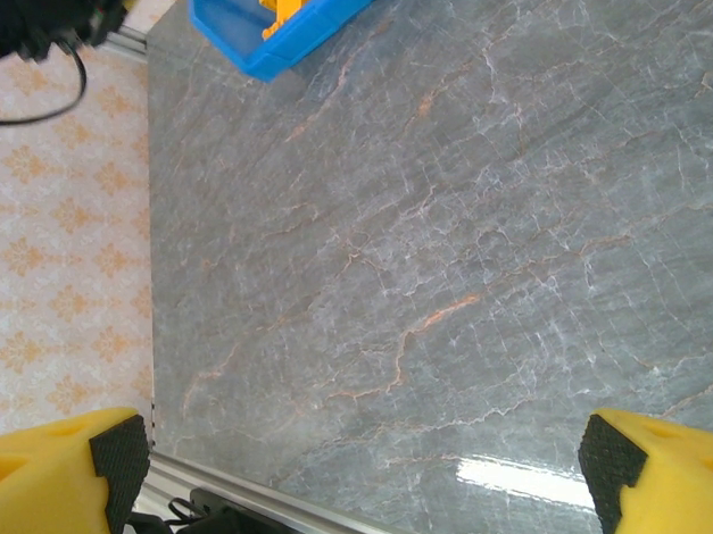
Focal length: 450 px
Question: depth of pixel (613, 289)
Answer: Around 27.7cm.

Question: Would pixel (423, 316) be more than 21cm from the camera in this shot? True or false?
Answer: True.

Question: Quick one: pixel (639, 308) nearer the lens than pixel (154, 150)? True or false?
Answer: True.

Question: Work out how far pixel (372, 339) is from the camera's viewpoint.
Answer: Around 40.8cm.

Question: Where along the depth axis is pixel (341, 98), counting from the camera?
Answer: Around 44.4cm.

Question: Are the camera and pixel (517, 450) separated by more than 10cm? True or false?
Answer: True.

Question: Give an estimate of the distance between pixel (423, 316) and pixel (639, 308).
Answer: Around 15.8cm.

